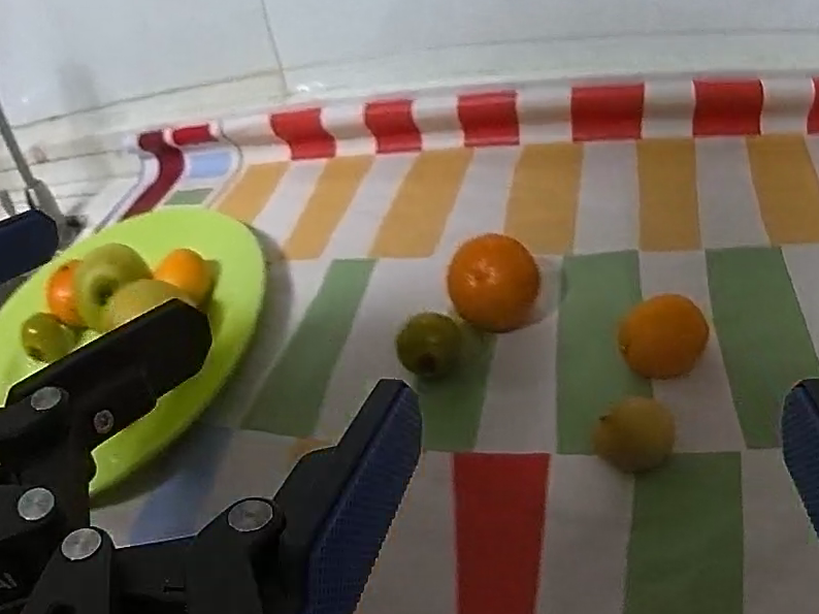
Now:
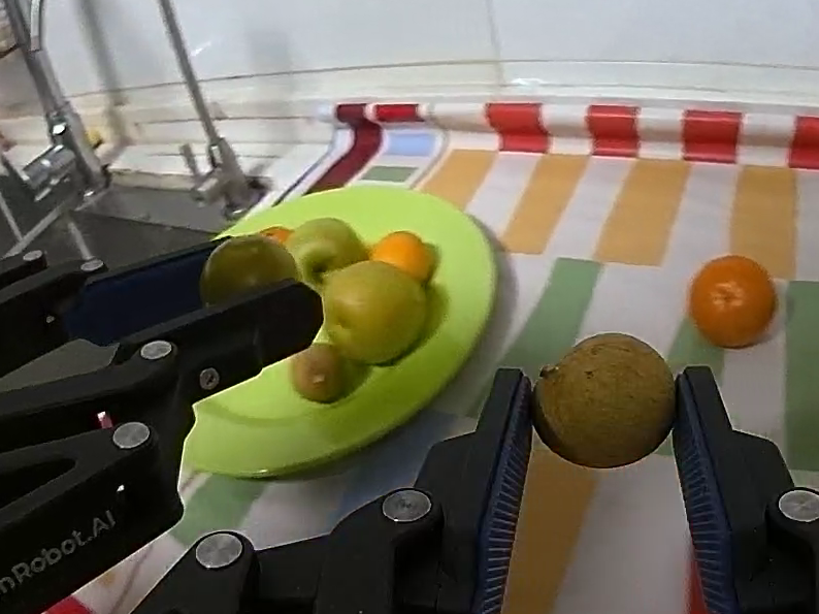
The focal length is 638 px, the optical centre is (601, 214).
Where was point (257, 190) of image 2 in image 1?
[75, 228]
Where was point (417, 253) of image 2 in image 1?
[195, 269]
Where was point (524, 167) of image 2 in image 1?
[311, 174]
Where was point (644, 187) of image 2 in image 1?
[424, 179]
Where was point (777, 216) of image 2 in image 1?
[559, 191]
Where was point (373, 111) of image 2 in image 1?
[171, 136]
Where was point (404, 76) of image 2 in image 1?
[199, 97]
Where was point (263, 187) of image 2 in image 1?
[80, 225]
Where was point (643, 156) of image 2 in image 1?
[425, 148]
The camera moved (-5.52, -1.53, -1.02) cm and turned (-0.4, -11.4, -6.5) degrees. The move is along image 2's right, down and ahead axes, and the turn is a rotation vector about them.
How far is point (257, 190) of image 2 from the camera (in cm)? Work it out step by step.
Match in image 1: (75, 228)
Lens distortion: too large to triangulate
Depth: about 47.9 cm
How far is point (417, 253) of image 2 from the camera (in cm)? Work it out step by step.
Match in image 1: (195, 269)
Lens distortion: too large to triangulate
Depth: about 32.8 cm
